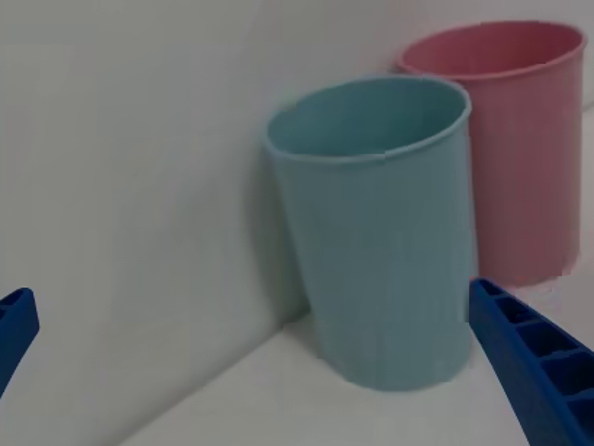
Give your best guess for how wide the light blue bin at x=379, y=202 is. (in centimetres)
The light blue bin at x=379, y=202: about 14.8 cm.
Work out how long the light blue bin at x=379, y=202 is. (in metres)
That's around 0.267 m.
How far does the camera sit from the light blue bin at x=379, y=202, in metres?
Around 0.403 m.
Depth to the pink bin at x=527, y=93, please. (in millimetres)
The pink bin at x=527, y=93 sits about 467 mm away.
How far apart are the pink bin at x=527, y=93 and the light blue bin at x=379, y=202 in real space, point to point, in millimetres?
Straight line: 171 mm.
